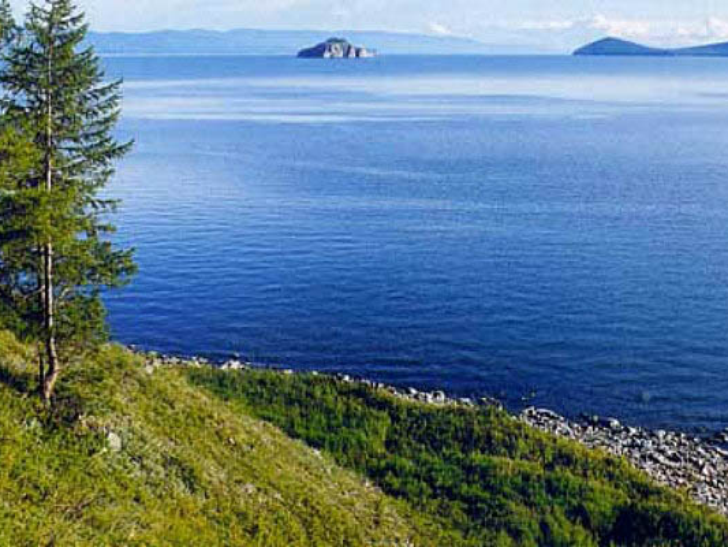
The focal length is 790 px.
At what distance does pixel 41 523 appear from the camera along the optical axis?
1721 centimetres

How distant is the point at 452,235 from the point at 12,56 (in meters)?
57.5

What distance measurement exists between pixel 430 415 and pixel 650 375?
647 inches

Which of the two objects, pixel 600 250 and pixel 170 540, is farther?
pixel 600 250

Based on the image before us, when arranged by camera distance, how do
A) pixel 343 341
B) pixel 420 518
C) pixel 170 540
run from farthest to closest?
pixel 343 341
pixel 420 518
pixel 170 540

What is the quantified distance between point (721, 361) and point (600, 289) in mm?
13416

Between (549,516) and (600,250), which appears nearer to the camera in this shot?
(549,516)

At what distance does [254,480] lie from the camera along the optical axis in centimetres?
2606

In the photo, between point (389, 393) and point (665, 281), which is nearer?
point (389, 393)

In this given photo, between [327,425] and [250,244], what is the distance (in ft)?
125

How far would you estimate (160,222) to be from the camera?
260 ft

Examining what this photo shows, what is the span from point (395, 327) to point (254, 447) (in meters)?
25.7

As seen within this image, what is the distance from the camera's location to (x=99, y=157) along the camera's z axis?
2153cm

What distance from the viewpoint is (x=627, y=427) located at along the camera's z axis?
1625 inches

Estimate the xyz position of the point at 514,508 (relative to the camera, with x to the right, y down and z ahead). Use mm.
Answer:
(5669, 8844, 29916)

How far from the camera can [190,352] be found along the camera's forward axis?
165 ft

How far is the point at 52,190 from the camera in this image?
20.2 m

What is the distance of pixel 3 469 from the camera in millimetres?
19171

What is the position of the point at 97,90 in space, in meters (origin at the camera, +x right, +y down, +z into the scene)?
(-7.23, -4.95, 21.30)

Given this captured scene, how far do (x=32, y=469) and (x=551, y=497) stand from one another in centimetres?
1969

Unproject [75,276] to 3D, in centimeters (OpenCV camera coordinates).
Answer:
(-790, 9, 2149)

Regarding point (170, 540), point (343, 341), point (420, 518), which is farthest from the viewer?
point (343, 341)

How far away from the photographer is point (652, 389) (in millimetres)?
45620
